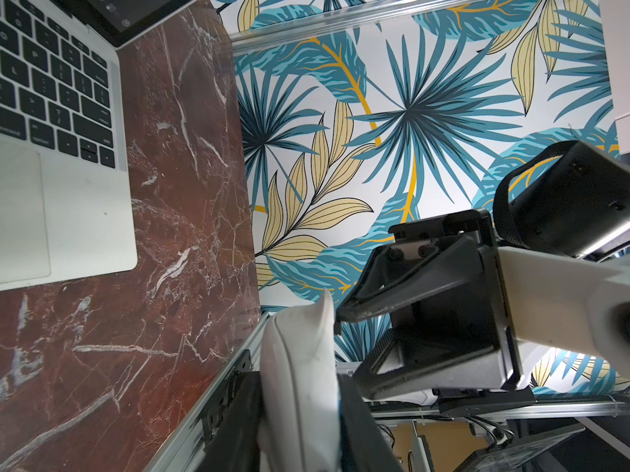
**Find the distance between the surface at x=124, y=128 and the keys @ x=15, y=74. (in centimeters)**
10.9

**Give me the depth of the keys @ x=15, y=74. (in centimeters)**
16.6

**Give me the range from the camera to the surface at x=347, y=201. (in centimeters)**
75.5

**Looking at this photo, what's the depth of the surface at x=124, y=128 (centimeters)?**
27.5

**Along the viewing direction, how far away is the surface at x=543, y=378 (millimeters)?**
752

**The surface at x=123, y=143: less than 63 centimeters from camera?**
yep

